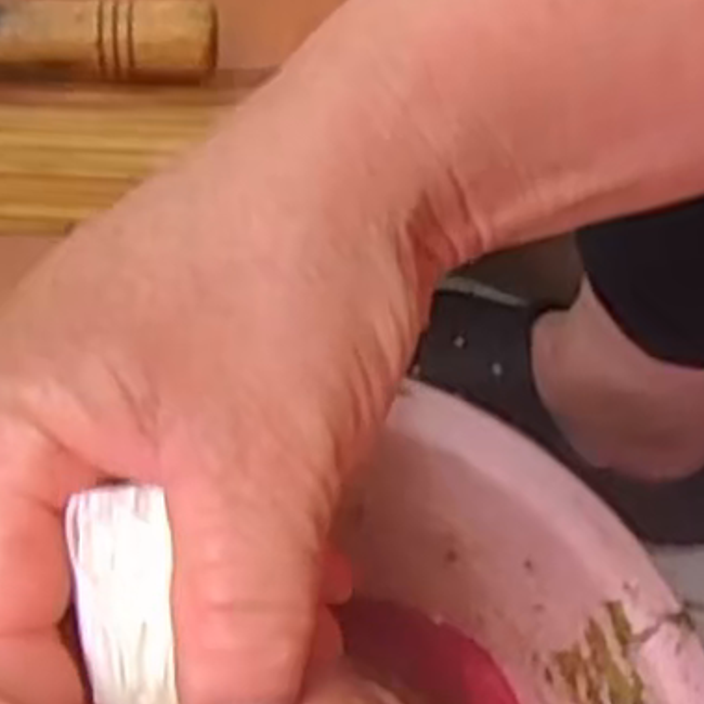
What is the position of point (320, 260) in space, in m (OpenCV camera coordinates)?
(-0.005, -0.015, 0.216)

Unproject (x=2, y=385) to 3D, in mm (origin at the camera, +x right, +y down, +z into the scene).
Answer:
(-59, 6, 217)

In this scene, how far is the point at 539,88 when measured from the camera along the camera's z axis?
235 millimetres

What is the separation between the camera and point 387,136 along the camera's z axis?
0.746 ft

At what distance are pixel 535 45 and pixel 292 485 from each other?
0.287ft

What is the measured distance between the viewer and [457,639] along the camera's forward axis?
640mm

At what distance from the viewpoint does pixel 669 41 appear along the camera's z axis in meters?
0.237

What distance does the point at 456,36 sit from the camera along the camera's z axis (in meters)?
0.230

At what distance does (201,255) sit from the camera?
213 mm

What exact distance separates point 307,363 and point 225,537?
31 mm

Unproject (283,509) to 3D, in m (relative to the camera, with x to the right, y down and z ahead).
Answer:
(-0.011, 0.025, 0.206)

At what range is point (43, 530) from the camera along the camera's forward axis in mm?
219

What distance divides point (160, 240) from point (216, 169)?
0.016 metres

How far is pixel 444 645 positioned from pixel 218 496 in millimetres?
462

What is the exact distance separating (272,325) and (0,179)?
26.4 centimetres

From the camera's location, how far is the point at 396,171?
0.226 metres

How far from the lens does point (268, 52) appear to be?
0.493m

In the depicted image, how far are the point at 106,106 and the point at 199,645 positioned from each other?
0.969ft
